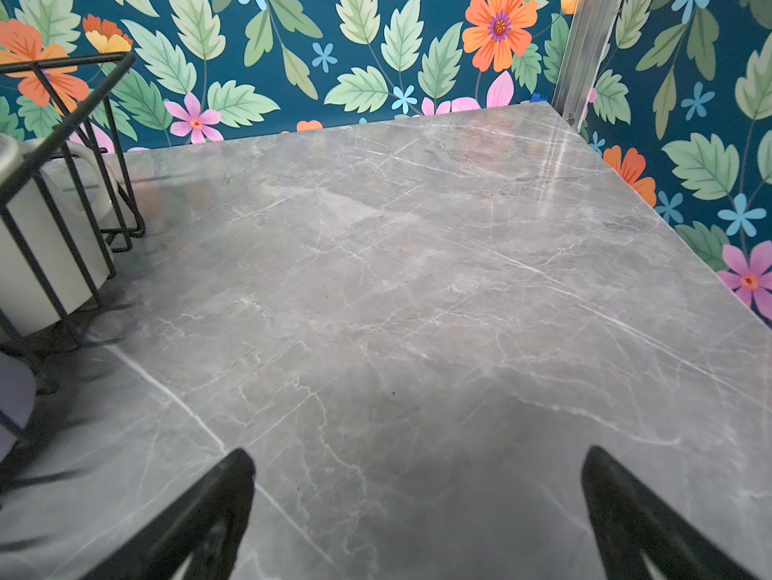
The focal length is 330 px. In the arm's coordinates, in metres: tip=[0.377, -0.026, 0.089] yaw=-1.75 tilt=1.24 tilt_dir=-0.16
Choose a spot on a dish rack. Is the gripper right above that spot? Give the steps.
Dish rack: pixel (66, 129)
Where the gripper would land: (418, 524)
Offset right in the image ≈ -0.164 m
Offset up in the image ≈ 0.126 m
Image right, in the arm's axes = (cos(yaw), sin(yaw)) = (cos(-1.75), sin(-1.75)) = (-0.178, -0.984)
Image up, in the arm's axes = (-sin(yaw), cos(yaw)) = (0.984, -0.178)
Move = offset right × image right + offset up × image up = -0.164 × (-0.178, -0.984) + 0.126 × (0.984, -0.178) = (0.153, 0.139) m
Goal = tip + move = (0.377, -0.026) + (0.153, 0.139) = (0.530, 0.113) m
Length of the move = √(0.153² + 0.139²) = 0.207 m
Lined up (within 0.02 m)? 0.207 ≥ 0.02, so no
